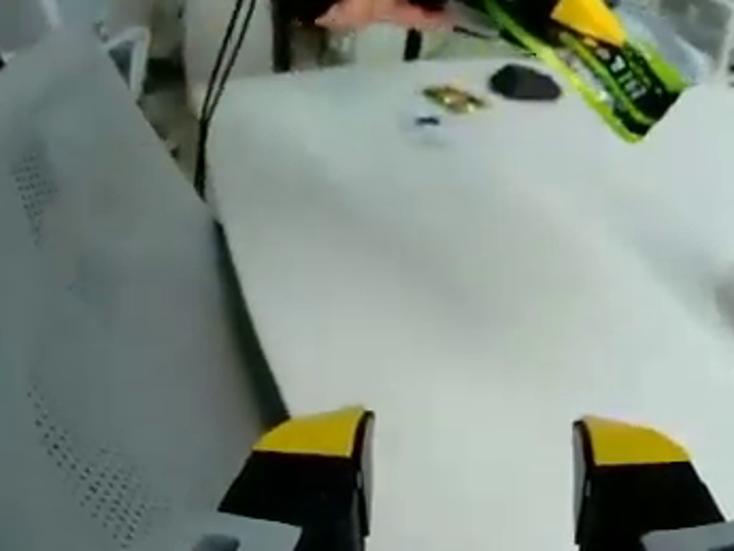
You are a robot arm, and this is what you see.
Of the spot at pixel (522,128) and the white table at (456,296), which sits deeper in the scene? spot at pixel (522,128)
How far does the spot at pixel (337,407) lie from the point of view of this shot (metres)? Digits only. 0.220
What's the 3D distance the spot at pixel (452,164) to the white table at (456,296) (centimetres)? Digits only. 15.2
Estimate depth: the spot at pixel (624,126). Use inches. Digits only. 7.8
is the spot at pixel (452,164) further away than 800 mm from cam No.
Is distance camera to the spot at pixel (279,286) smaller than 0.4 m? Yes.
